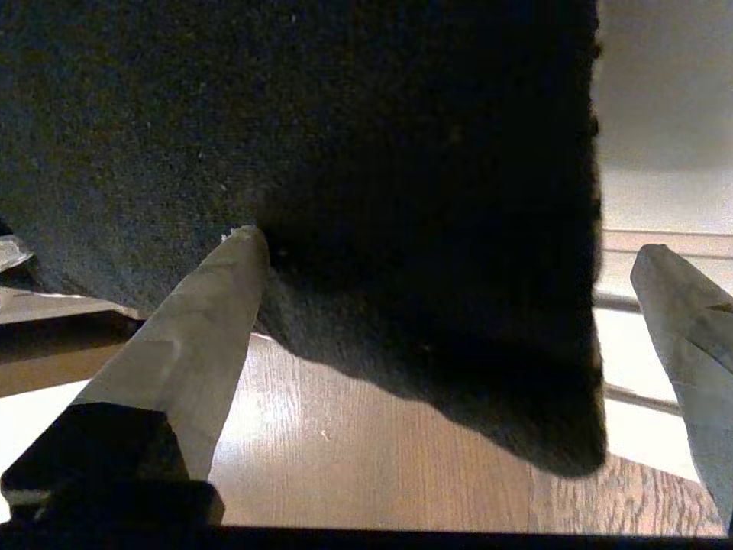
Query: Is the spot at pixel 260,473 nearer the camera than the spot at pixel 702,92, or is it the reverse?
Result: The spot at pixel 702,92, I think.
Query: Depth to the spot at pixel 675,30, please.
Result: It's 19.0cm away.
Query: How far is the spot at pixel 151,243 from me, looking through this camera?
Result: I'd estimate 21.0cm.
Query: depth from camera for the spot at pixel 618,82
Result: The depth is 20.8cm.
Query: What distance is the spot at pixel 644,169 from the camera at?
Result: The depth is 20.9cm.
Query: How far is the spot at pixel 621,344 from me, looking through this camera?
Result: Around 21.4cm.
